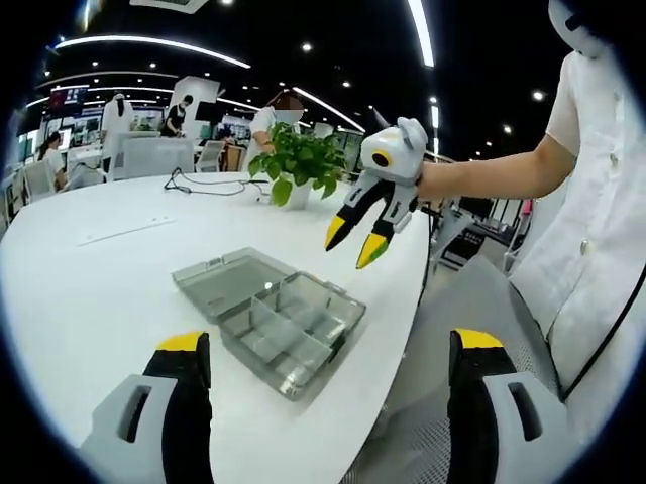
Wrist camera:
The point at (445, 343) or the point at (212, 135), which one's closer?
point at (445, 343)
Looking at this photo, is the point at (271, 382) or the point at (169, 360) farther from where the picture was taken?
point at (271, 382)
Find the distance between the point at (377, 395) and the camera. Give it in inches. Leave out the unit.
7.7
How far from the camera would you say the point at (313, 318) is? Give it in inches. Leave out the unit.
11.7
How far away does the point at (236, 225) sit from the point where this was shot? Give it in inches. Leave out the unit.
20.5
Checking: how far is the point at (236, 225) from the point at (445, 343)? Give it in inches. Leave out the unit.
20.6
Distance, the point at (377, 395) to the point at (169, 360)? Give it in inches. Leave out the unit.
8.9
